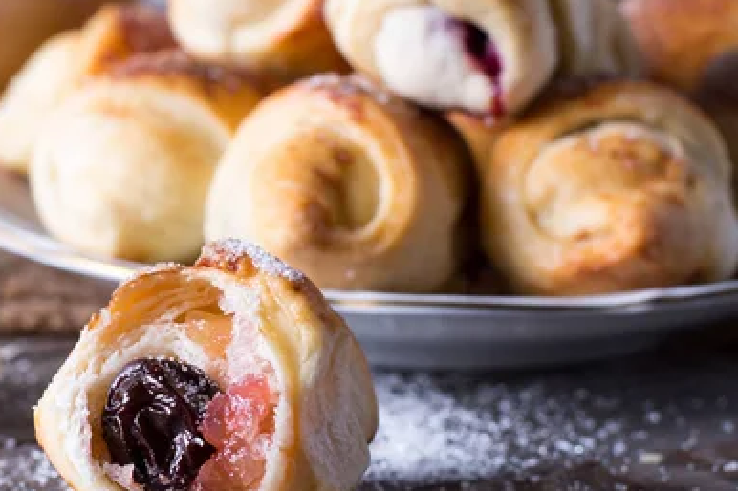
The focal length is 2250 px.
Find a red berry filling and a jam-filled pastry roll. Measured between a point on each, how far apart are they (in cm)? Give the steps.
Red berry filling: at (236, 440), depth ≈ 33.6 cm
Jam-filled pastry roll: at (213, 402), depth ≈ 33.9 cm
Difference in the image plane ≈ 0.7 cm
Depth difference = 33.9 - 33.6 = 0.3 cm
Distance = √(difference in the image plane² + depth difference²) = √(0.7² + 0.3²) = 0.8 cm
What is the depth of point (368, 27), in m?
0.412
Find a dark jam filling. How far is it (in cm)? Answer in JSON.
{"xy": [159, 425], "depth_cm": 33.7}
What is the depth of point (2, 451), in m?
0.393
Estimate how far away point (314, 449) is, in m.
0.336
